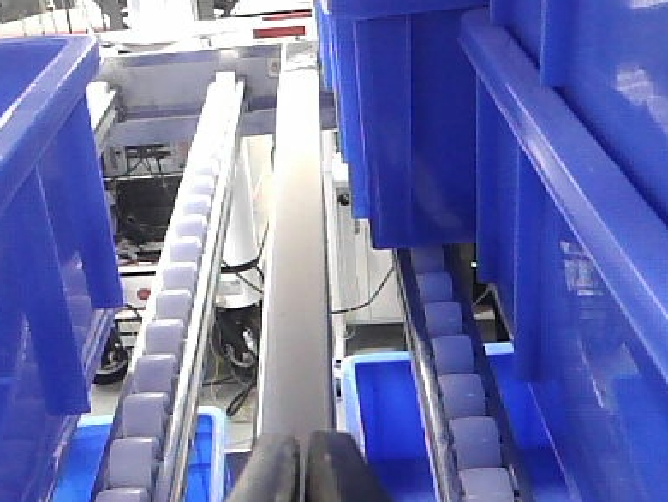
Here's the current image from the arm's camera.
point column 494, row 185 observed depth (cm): 48.0
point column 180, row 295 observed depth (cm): 55.9
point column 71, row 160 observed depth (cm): 43.6
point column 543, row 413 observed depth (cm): 41.8
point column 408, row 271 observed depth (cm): 57.8
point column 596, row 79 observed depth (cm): 31.5
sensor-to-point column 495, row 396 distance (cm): 45.6
